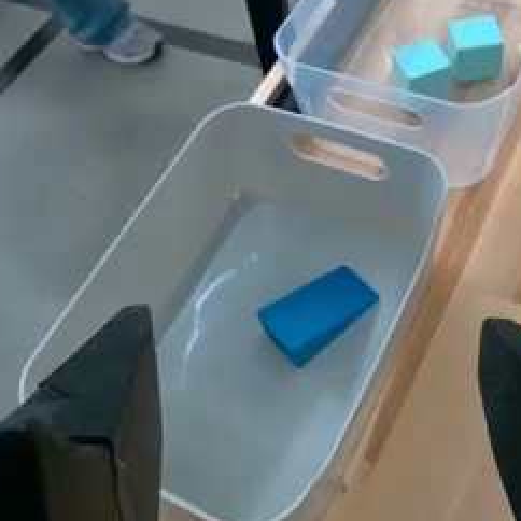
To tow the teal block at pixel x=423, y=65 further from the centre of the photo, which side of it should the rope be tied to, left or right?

right

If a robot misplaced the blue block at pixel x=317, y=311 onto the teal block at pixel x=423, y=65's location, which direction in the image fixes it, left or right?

left

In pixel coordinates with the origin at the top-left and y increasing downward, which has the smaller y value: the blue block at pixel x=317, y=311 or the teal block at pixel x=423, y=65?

the teal block

